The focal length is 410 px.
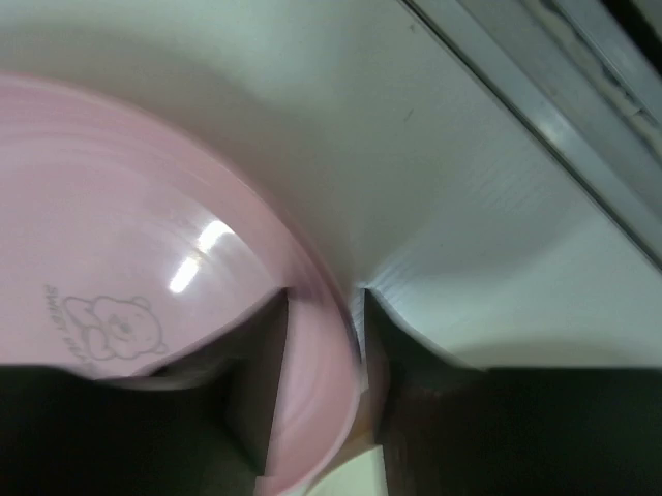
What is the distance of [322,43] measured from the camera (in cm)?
11.7

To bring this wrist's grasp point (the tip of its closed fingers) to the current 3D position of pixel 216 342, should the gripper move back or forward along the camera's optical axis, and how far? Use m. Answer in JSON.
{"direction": "back", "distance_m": 0.056}

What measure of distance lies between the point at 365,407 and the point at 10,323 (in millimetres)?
155

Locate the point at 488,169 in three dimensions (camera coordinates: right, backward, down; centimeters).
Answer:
(4.9, -13.4, -2.5)

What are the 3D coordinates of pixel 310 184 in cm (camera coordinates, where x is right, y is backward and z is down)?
(-1.0, -13.7, -2.0)

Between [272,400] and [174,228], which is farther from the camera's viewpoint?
[174,228]

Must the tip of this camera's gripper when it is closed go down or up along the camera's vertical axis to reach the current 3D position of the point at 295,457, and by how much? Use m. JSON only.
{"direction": "down", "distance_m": 0.074}

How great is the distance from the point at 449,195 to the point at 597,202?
53 mm

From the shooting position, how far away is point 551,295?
0.515 feet

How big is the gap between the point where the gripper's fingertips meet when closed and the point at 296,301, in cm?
1.3

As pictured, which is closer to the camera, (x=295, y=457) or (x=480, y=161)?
(x=480, y=161)

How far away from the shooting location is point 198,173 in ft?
0.438

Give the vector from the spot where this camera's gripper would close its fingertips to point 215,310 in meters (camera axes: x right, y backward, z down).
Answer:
(-0.043, -0.011, 0.007)

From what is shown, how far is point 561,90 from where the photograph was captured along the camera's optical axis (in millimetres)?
133

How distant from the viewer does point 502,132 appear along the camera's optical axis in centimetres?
12.8

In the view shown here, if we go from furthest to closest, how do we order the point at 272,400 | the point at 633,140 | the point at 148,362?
the point at 148,362 → the point at 633,140 → the point at 272,400

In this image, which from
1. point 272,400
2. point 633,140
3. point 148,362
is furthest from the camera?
point 148,362

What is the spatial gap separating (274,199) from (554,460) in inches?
4.77

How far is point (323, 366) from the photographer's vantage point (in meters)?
0.165

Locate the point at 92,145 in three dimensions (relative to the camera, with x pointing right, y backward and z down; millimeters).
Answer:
(-79, -129, -32)

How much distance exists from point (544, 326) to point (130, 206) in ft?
0.539

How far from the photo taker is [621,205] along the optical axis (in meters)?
0.145

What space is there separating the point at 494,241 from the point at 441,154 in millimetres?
39

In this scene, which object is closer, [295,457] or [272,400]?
[272,400]

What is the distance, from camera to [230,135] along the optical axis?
0.130 metres

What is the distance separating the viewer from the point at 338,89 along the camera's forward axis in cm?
12.3

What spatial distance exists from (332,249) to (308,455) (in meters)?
0.092
